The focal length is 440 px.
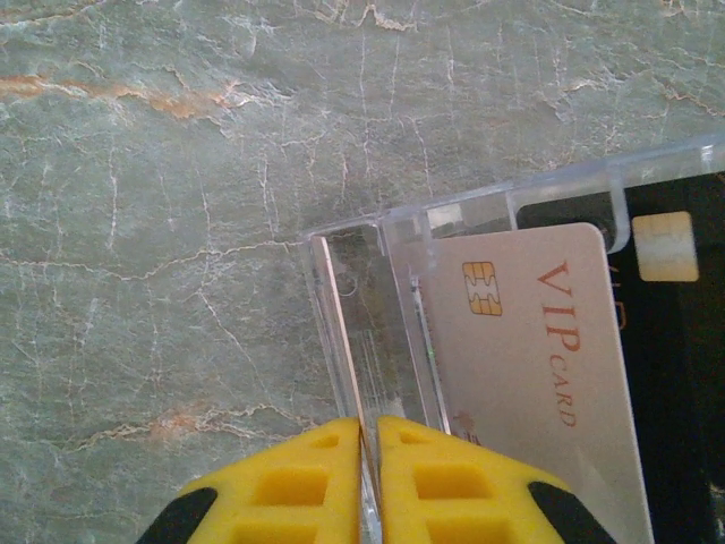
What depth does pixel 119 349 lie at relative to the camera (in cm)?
13.8

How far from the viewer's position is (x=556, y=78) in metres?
0.134

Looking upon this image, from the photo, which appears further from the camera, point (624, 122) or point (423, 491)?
point (624, 122)

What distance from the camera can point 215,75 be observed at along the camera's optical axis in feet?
0.426

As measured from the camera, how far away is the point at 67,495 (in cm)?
14.3

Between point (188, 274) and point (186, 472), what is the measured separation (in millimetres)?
65

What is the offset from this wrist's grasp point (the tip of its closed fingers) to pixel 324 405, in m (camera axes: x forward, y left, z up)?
(0.049, 0.014, -0.009)

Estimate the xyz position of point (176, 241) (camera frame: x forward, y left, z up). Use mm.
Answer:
(135, 58, 8)

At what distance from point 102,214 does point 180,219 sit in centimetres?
2.4

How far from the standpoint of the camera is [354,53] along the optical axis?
13.1 cm

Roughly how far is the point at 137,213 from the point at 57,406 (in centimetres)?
6.7

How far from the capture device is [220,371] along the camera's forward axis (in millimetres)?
140

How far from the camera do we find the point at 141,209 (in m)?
0.133

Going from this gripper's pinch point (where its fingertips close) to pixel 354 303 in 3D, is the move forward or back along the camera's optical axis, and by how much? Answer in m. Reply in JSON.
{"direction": "forward", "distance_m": 0.042}

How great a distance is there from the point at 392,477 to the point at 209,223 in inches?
3.81

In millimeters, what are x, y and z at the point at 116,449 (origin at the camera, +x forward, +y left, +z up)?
(141, 81, -58)

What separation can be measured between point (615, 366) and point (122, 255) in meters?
0.133

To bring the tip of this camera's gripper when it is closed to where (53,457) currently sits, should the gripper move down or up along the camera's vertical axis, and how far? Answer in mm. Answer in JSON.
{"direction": "down", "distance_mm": 26}

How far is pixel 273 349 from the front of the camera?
0.140m

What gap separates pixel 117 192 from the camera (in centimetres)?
13.3

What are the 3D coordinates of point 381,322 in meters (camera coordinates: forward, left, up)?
(0.134, -0.004, -0.016)

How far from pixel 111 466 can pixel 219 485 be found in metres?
0.103

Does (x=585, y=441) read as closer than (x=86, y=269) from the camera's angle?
Yes

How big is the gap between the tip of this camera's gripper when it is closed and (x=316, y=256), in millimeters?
60
